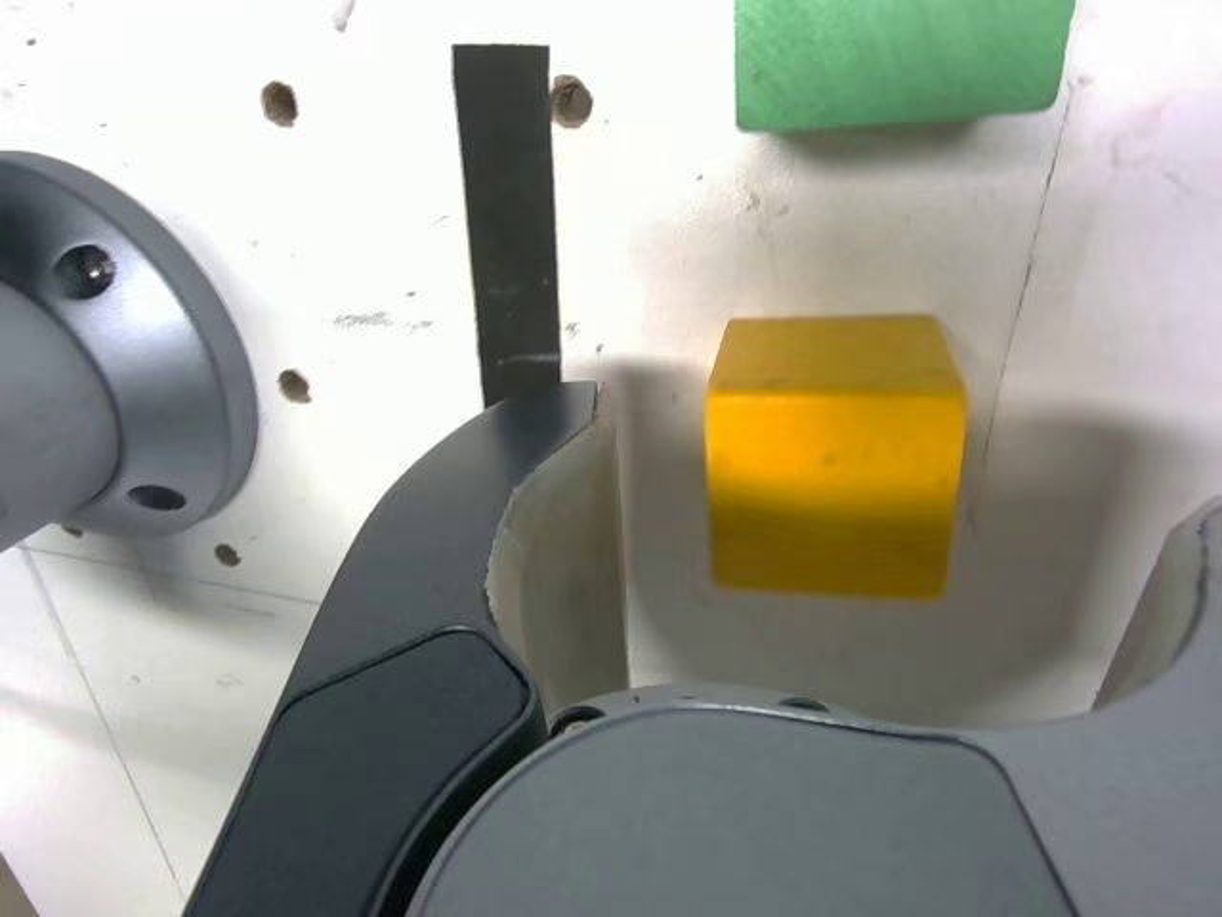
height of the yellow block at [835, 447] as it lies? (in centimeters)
4.0 centimeters
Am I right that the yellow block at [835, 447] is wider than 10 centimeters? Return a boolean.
False
